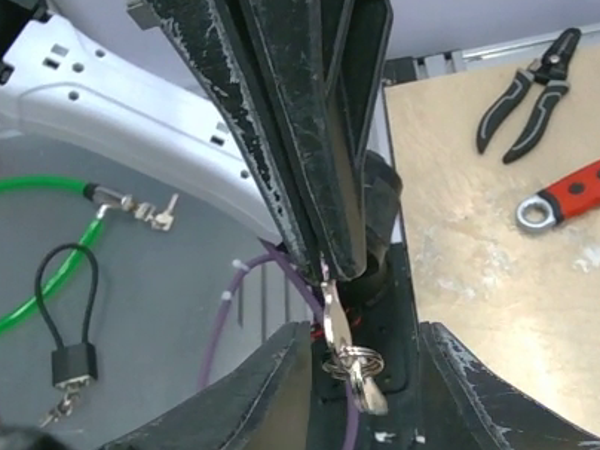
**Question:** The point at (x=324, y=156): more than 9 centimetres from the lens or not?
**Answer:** yes

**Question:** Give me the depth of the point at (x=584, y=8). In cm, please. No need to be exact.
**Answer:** about 67 centimetres

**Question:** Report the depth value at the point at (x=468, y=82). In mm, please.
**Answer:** about 633 millimetres

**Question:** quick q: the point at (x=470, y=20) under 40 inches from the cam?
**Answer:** yes

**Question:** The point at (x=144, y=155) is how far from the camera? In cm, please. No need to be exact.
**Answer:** about 38 centimetres

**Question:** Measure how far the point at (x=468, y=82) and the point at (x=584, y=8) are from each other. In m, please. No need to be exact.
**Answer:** about 0.17 metres

